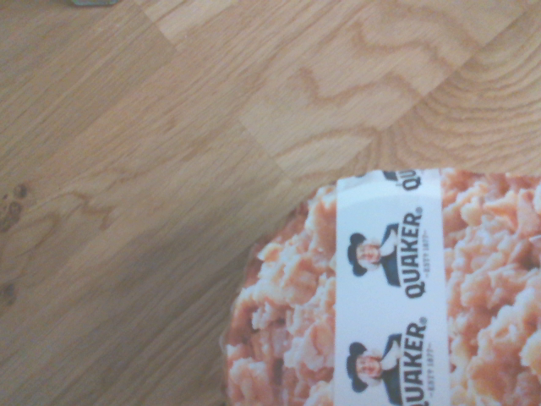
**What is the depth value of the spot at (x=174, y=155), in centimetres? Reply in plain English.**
The depth of the spot at (x=174, y=155) is 25 centimetres.

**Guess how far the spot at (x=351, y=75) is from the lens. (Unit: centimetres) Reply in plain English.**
The estimated depth of the spot at (x=351, y=75) from the camera is 24 centimetres.

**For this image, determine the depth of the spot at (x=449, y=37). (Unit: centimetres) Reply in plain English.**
The camera sees the spot at (x=449, y=37) at a depth of 24 centimetres.

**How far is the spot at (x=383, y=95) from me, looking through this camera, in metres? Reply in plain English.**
The distance from the camera to the spot at (x=383, y=95) is 0.23 metres.

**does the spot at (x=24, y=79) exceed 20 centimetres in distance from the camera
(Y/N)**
Y

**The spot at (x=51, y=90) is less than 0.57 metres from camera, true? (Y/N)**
Y

